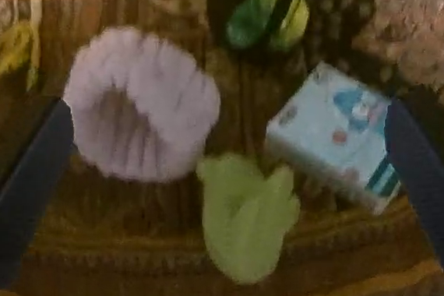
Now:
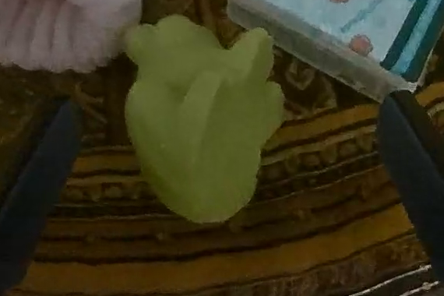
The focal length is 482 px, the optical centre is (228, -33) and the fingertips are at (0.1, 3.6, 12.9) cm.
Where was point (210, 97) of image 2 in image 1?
[254, 212]
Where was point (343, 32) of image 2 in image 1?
[341, 164]
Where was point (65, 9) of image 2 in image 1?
[151, 142]
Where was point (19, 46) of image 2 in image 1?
[118, 164]
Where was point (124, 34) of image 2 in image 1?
[195, 163]
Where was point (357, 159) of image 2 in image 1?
[348, 245]
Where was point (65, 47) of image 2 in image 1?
[151, 167]
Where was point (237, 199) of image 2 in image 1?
[266, 269]
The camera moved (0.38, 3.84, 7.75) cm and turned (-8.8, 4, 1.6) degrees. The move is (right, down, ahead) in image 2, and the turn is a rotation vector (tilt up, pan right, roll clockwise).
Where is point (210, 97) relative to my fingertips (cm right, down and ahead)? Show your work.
Match in image 1: (254, 212)
Lens distortion: too large to triangulate
Depth ≈ 11.3 cm
Right of the camera = (x − centre x) × depth / focal length = (210 − 228) × 11.3 / 482 = -0.4 cm
Down from the camera = (y − centre y) × depth / focal length = (97 − (-33)) × 11.3 / 482 = 3.0 cm
From the fingertips = (right, down, depth) − fingertips = (-0.4, 3.0, 11.3) − (0.1, 3.6, 12.9) = (-0.5, -0.6, -1.6) cm
Between the fingers? yes
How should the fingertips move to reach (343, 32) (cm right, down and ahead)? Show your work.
Match in image 1: (341, 164)
Lens distortion: too large to triangulate
Depth ≈ 14.8 cm
Right of the camera = (x − centre x) × depth / focal length = (343 − 228) × 14.8 / 482 = 3.5 cm
Down from the camera = (y − centre y) × depth / focal length = (32 − (-33)) × 14.8 / 482 = 2.0 cm
From the fingertips = (right, down, depth) − fingertips = (3.5, 2.0, 14.8) − (0.1, 3.6, 12.9) = (3.4, -1.6, 1.9) cm
Between the fingers? no
